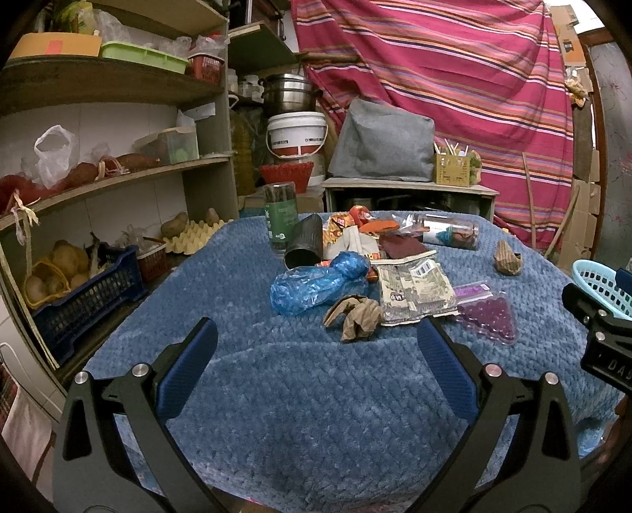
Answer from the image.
Measured from the camera, pixel (394, 70) is 39.8 inches away.
From the lens, pixel (456, 119) is about 41.2 inches away.
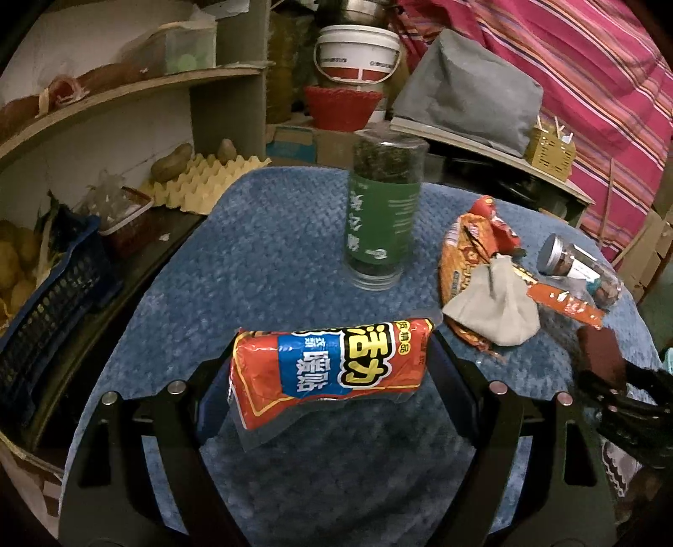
Measured from the camera, pixel (154, 373) is 5.7 inches away.
From the lens, pixel (284, 476) is about 4.4 inches away.
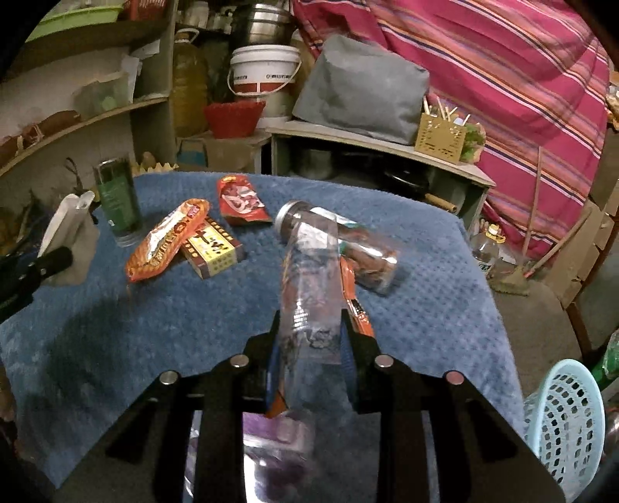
Measured from the camera, pixel (395, 60) is 21.4 inches away.
From the lens, pixel (141, 196) is about 14.8 inches away.
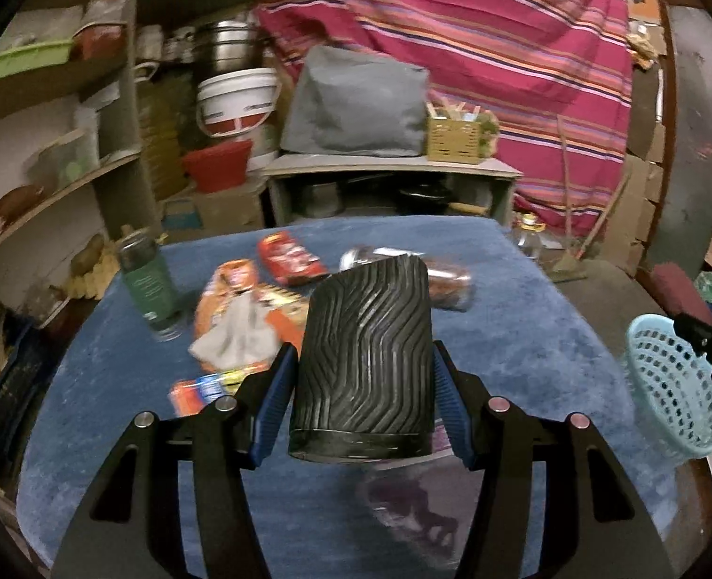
Measured from the camera, pixel (602, 236) is 48.8 inches away.
From the lens, pixel (265, 509) is about 6.3 inches away.
